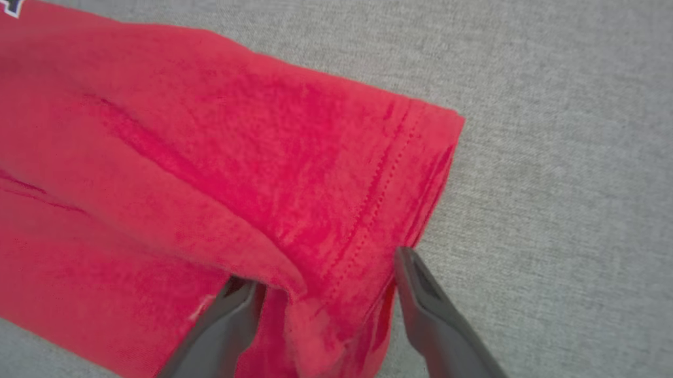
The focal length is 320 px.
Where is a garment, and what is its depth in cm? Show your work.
Position in the image: (141, 163)
Opposite edges: (85, 357), (193, 29)
Apparent size = sqrt((193 - 85)^2 + (357 - 29)^2) = 345 px
Real size ≈ 14.5 cm
Distance = focal length * real size / apparent size = 320 * 14.5 / 345 = 13.4 cm
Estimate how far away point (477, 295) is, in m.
0.113
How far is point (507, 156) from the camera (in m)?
0.120
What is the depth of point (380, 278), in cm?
11.3
